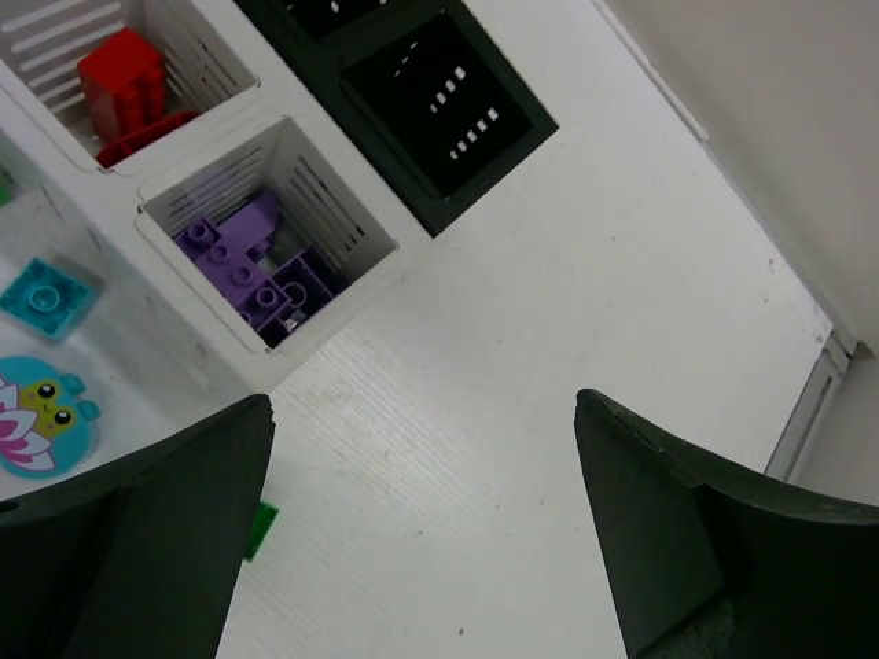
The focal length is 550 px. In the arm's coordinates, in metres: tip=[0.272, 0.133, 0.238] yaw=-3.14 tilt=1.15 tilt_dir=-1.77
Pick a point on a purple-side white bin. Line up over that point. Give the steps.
Purple-side white bin: pixel (333, 206)
Spot straight below the gripper: (291, 437)
Error right in the picture: about -0.004 m
Error up in the picture: about 0.106 m
Picture right, in the arm's axes = (cos(yaw), sin(yaw)) = (cos(-3.14), sin(-3.14)) = (-1.000, -0.002)
Picture up, in the arm's axes = (-sin(yaw), cos(yaw)) = (0.002, -1.000)
Move = error right * picture right + error up * picture up = -0.004 * (-1.000, -0.002) + 0.106 * (0.002, -1.000) = (0.004, -0.106) m
Target = tip + move = (0.272, 0.133) + (0.004, -0.106) = (0.276, 0.027) m
Distance to move = sqrt(0.004^2 + (-0.106)^2) = 0.106 m
Already lined up (within 0.02 m)? 0.106 >= 0.02, so no
